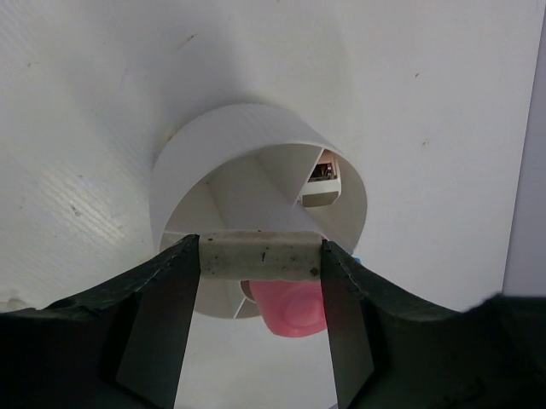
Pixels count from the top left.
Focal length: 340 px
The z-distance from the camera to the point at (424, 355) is 5.2 cm.
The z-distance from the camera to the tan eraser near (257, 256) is 14.2 cm.
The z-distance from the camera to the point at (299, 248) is 14.0 cm.
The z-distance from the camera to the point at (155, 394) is 9.5 cm.
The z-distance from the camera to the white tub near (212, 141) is 19.5 cm.
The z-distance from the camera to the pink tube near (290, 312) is 17.0 cm.
